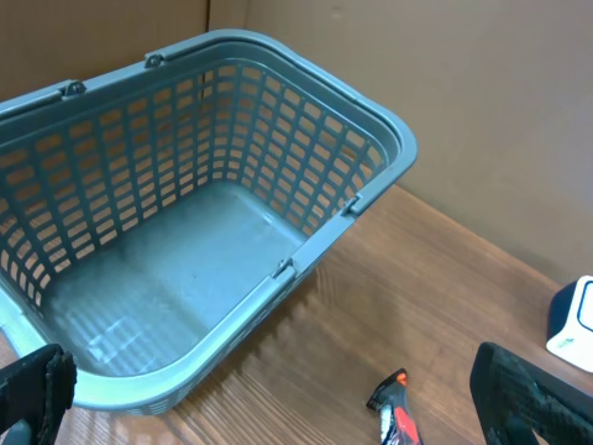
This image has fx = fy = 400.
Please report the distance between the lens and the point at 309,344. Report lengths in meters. 0.578 m
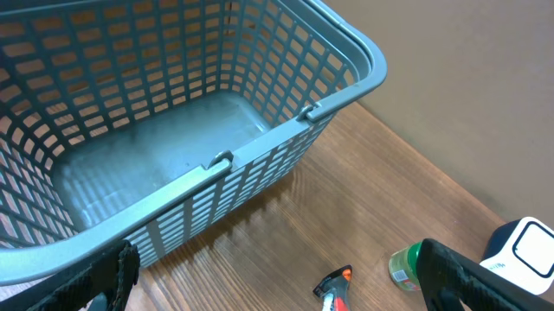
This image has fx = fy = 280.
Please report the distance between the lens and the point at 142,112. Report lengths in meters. 0.489 m
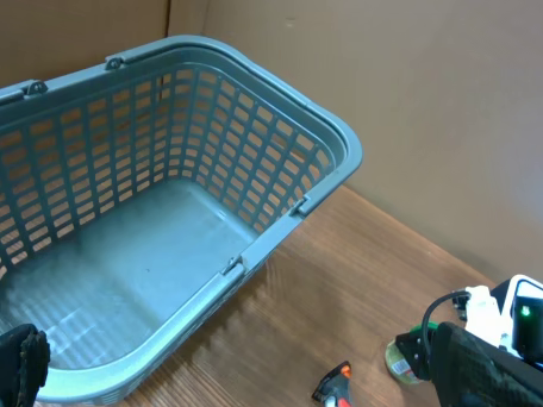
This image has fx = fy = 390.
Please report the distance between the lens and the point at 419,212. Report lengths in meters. 0.827 m
